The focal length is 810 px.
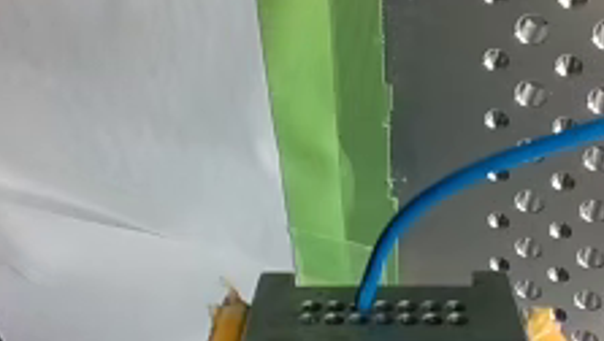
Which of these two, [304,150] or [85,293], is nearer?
[304,150]

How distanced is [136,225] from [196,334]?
2.66 inches

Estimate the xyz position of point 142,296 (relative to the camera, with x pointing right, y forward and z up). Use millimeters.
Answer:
(-77, 402, -61)

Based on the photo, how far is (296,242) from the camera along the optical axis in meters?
0.317

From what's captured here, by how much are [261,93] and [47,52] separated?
0.321 ft

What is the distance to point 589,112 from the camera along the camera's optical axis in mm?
226

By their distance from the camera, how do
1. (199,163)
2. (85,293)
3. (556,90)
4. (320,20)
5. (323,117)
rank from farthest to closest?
(85,293) > (199,163) > (323,117) > (320,20) > (556,90)

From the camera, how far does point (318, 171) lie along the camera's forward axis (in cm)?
28.7

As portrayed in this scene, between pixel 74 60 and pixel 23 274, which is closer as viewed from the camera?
pixel 74 60

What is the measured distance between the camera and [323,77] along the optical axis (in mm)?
259

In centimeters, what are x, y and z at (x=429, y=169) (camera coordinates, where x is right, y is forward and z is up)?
(4.2, 26.4, 0.1)

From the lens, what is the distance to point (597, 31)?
21.1 centimetres

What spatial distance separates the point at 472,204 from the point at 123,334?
23.9 centimetres

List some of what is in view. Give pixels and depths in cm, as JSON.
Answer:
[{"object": "sheet", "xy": [39, 79], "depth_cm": 33.9}]

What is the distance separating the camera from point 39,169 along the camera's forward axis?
380 mm

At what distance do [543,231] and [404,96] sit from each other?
6.4 cm

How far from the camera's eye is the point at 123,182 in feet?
1.155

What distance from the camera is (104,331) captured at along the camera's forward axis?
44.1 cm
